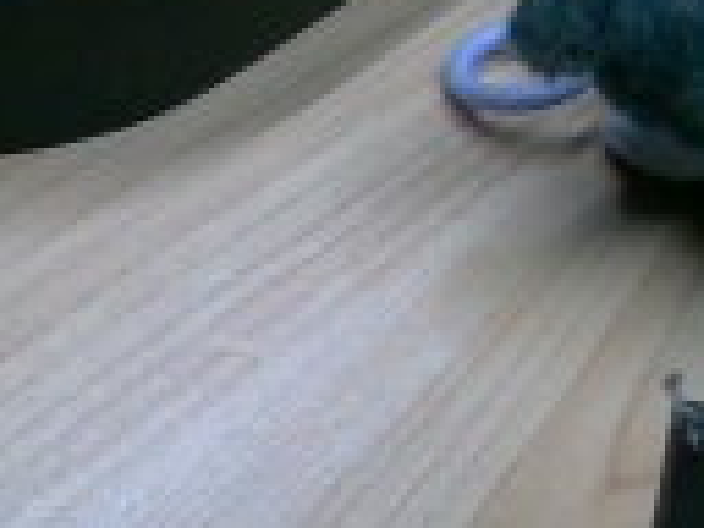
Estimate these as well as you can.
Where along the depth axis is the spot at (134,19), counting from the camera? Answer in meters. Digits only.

0.193

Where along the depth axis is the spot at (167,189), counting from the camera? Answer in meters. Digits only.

0.195

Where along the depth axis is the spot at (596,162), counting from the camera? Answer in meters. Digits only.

0.215

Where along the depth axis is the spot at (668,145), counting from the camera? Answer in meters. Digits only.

0.198

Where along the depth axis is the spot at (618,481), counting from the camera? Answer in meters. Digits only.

0.170

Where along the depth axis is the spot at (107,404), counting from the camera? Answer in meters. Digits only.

0.164

